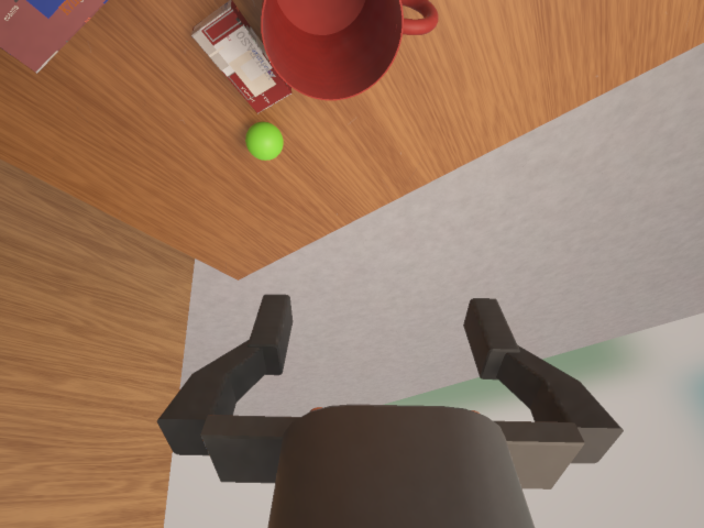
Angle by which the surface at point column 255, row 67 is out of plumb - 90°
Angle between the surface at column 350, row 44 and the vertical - 7°
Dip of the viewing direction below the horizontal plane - 34°
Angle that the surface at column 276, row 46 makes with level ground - 86°
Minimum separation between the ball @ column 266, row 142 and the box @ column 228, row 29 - 1.1 centimetres
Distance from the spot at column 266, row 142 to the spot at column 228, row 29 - 9.9 centimetres
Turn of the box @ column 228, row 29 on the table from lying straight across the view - 63°
